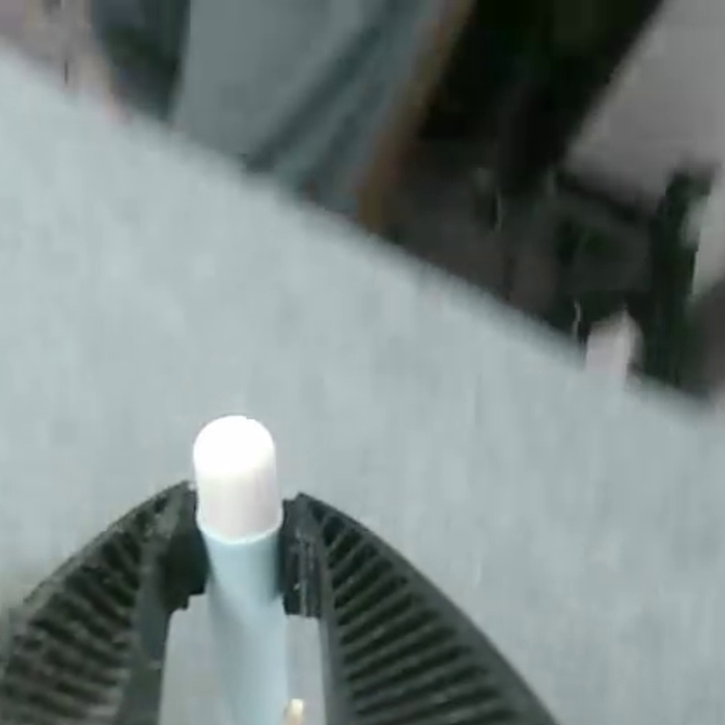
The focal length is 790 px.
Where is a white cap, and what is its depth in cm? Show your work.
Position in the image: (234, 446)
Opposite edges: (196, 481), (276, 474)
Span in pixels = sqrt((276 - 196)**2 + (481 - 474)**2) = 80 px
Physical span ~ 1.3 cm
Distance = focal length * physical span / span in pixels = 790 * 1.3 / 80 = 12.8 cm
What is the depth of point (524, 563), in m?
0.406
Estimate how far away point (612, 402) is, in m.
0.485
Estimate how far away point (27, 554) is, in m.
0.349
